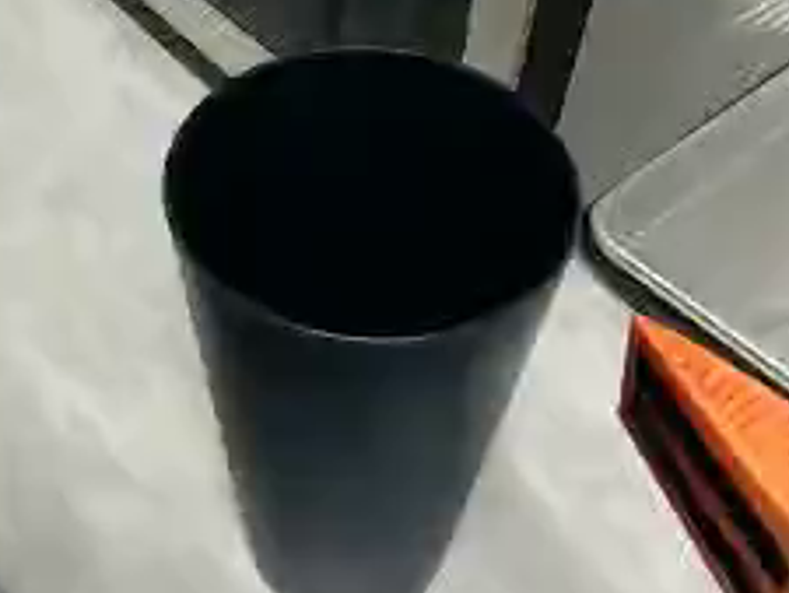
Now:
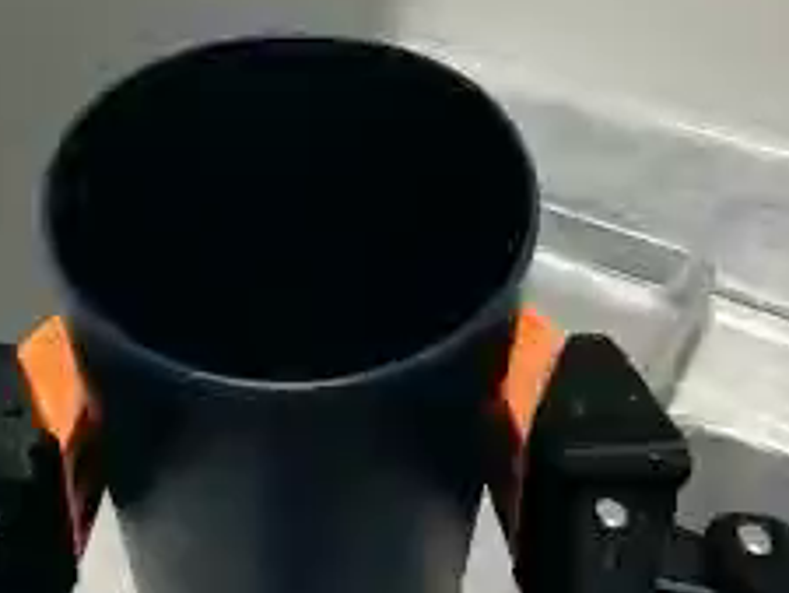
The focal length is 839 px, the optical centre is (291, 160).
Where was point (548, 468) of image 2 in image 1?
on the gripper
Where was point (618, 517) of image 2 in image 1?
on the gripper
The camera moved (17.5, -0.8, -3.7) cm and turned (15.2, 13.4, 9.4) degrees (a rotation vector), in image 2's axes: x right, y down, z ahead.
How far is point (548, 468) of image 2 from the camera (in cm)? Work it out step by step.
In image 1: it moves with the camera, so can't triangulate
Estimated depth: about 12.9 cm
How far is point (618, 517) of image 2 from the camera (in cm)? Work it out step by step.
In image 1: it moves with the camera, so can't triangulate
Estimated depth: about 12.3 cm
